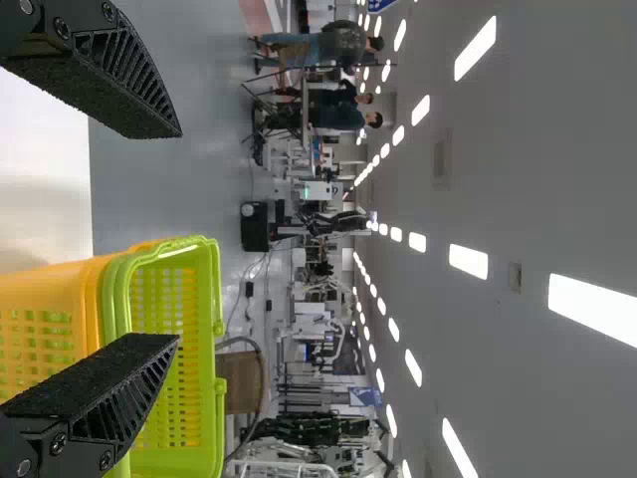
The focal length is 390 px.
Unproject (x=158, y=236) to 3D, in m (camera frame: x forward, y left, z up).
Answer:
(2.476, 1.009, -0.008)

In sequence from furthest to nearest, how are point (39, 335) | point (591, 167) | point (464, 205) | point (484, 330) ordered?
point (464, 205) → point (484, 330) → point (591, 167) → point (39, 335)

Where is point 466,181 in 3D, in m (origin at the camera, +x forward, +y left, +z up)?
(4.648, -1.770, 0.638)

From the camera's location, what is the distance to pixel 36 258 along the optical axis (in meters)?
0.503

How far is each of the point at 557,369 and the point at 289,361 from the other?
6.137 meters

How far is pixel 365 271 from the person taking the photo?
29.457 feet

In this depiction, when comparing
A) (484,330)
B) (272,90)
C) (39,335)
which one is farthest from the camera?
(272,90)

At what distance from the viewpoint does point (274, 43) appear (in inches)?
198.79

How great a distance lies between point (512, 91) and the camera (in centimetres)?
357.7

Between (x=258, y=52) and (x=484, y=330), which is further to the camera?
(x=258, y=52)

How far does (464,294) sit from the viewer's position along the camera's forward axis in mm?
4692

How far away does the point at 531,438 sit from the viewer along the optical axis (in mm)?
3171

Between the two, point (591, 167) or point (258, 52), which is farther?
point (258, 52)

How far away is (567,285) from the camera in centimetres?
267.2

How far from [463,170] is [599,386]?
9.545ft

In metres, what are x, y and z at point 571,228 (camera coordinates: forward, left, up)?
(2.715, -1.780, 0.047)

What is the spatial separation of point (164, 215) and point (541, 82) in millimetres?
3061

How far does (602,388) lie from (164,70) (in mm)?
3435

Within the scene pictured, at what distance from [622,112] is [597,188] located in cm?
46.9

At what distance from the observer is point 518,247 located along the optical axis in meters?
3.441

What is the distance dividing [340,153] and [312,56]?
4.196 m

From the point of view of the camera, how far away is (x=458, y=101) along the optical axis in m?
4.917

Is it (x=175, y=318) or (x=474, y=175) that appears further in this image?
(x=474, y=175)
